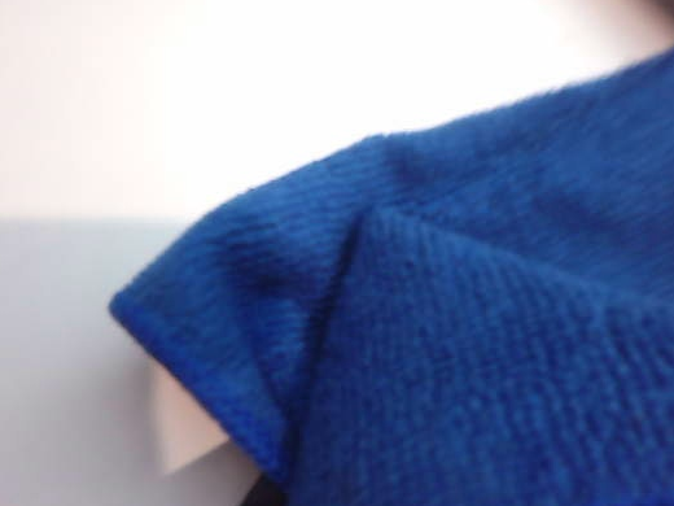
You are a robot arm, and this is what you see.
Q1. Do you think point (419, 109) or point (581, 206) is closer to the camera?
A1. point (581, 206)

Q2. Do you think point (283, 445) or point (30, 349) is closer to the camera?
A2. point (283, 445)

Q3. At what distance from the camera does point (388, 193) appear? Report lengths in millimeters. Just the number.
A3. 107

